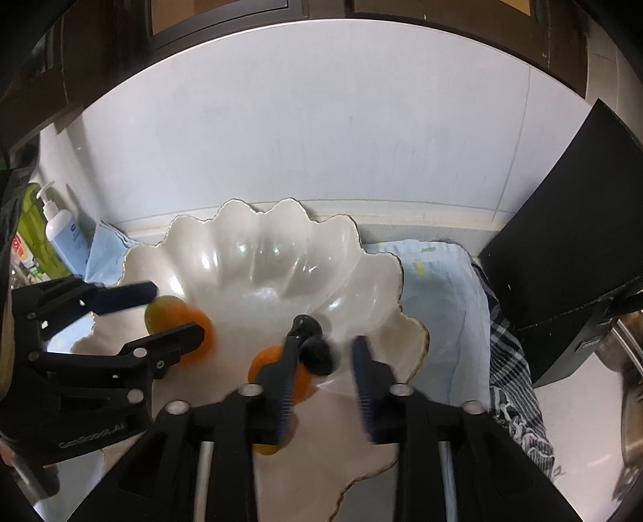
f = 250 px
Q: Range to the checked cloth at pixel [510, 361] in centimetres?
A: By my estimate, the checked cloth at pixel [510, 361] is 16.6 cm from the camera.
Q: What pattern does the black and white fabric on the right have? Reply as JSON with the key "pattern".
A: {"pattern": "checked"}
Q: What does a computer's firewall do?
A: It monitors network traffic and blocks connections that its rules don't allow.
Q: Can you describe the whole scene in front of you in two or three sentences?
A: I'm looking down at a counter with a large, shiny, scalloped dish holding a few orange items and a dark, rounded one. Black gripper parts reach in from the bottom and left, and there are cloths around the dish and bottles at the left. Behind it all is a pale wall with dark wooden cabinets above.
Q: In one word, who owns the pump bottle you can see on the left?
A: Unknown
